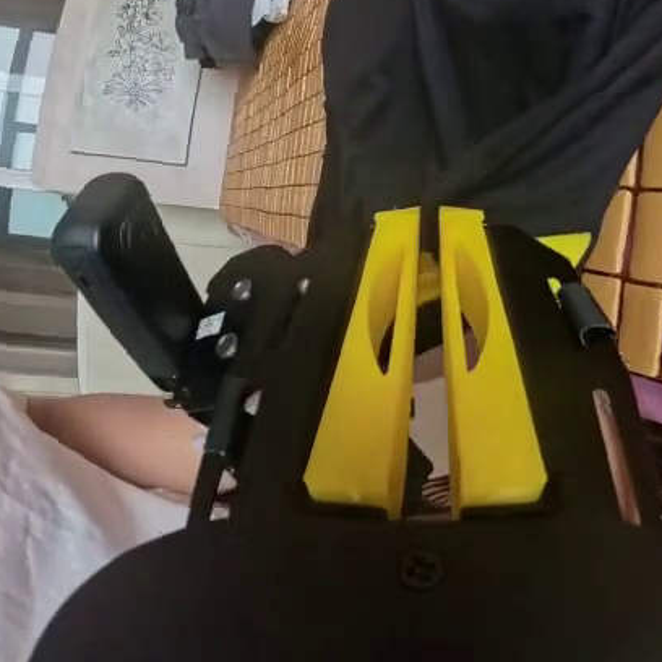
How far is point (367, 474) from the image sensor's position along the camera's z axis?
6.7 centimetres

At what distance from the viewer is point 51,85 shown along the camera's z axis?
1.10 meters

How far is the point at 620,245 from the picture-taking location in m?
0.18

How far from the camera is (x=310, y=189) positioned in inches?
22.84

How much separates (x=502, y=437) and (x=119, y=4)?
5.036ft

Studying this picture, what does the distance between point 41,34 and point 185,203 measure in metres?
0.76

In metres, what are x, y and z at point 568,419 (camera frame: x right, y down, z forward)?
(0.036, 0.016, 0.066)

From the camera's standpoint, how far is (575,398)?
68 mm

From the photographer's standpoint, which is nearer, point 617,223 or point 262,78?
point 617,223

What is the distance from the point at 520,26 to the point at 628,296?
6.64 inches

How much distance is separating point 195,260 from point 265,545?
158.6 cm

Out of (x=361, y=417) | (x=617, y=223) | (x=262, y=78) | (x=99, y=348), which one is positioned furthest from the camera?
(x=99, y=348)

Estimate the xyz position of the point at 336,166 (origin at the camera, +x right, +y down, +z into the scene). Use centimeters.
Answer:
(0.3, -16.8, 45.2)

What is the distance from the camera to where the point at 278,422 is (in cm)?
7.4

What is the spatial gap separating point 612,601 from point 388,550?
28mm

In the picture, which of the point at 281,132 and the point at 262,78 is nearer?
the point at 281,132

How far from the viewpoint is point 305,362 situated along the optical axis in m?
0.08

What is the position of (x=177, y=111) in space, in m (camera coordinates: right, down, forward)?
(-0.474, -0.612, 1.211)

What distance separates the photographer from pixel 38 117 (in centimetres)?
120.3

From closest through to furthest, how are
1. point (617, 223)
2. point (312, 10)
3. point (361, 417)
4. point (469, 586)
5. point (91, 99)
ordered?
point (469, 586) → point (361, 417) → point (617, 223) → point (312, 10) → point (91, 99)

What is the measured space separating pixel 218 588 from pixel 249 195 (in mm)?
954

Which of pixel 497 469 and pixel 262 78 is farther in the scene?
pixel 262 78

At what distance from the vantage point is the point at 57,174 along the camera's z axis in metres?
1.19
